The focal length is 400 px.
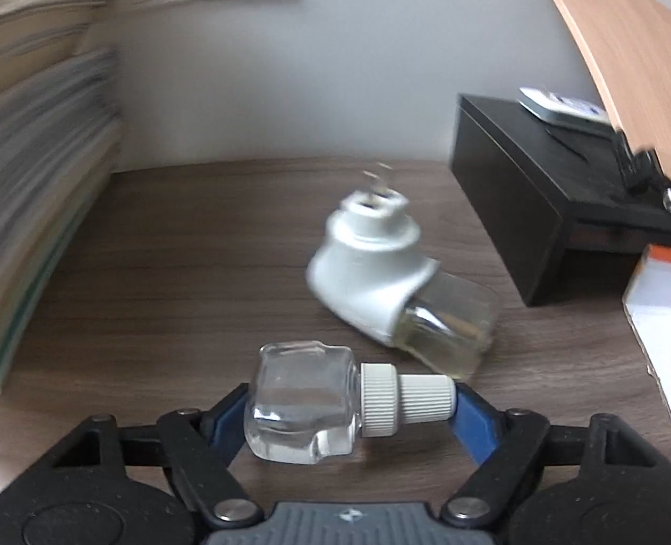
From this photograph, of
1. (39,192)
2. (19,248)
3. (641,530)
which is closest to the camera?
(641,530)

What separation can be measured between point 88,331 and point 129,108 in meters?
0.257

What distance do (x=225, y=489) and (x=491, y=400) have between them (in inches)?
5.83

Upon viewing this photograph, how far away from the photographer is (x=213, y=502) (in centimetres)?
6.0

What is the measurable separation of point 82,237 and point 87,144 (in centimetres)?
8.3

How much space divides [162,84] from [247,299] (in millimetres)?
260

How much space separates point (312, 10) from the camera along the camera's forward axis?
30.0cm

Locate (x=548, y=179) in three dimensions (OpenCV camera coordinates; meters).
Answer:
(0.116, -0.053, 0.193)

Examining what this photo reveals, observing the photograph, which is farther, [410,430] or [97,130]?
[97,130]

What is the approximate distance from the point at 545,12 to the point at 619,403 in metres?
0.354

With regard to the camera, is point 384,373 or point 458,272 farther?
point 458,272

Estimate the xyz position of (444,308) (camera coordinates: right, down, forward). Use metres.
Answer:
(0.051, 0.016, 0.180)

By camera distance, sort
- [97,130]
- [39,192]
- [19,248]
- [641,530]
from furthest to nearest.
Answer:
[97,130], [39,192], [19,248], [641,530]

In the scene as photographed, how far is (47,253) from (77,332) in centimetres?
8.5

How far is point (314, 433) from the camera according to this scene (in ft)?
0.393

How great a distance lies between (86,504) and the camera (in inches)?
2.03

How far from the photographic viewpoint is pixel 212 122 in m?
0.367

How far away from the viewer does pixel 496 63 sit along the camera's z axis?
1.069ft

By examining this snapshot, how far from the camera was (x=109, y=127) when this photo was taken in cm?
32.6

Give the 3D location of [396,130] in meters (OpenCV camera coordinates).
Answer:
(0.059, -0.142, 0.375)

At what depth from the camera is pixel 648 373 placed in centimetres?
17.9

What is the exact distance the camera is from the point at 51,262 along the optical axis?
0.809 feet

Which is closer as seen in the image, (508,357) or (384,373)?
(384,373)
